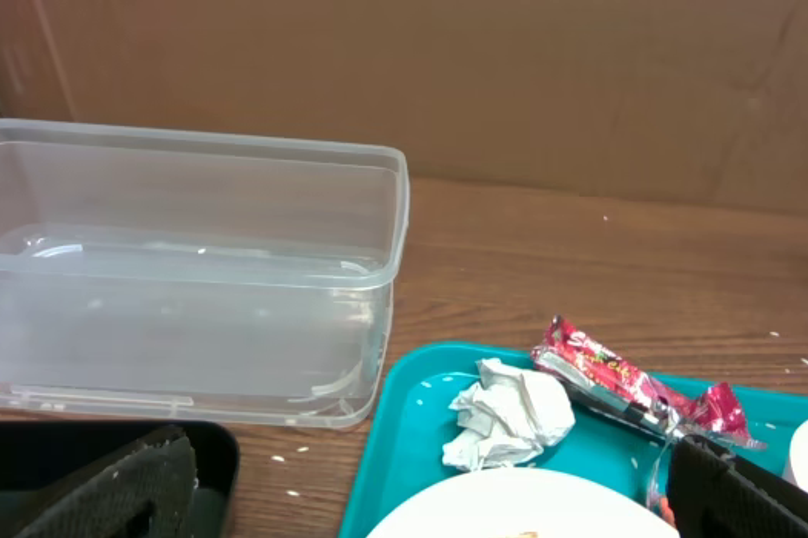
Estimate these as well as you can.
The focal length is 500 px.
In this photo, the way the plate located at (x=481, y=506) must go, left or right, to reach the red wrapper located at (x=713, y=412) is right.
The way the red wrapper located at (x=713, y=412) must go, vertically in the frame, to land at the plate located at (x=481, y=506) is down.
Vertical direction in the photo, the white tissue located at (x=515, y=406) to the plate located at (x=481, y=506): down.
From the camera's view, relative to the white tissue located at (x=515, y=406), the red wrapper located at (x=713, y=412) is on the right.
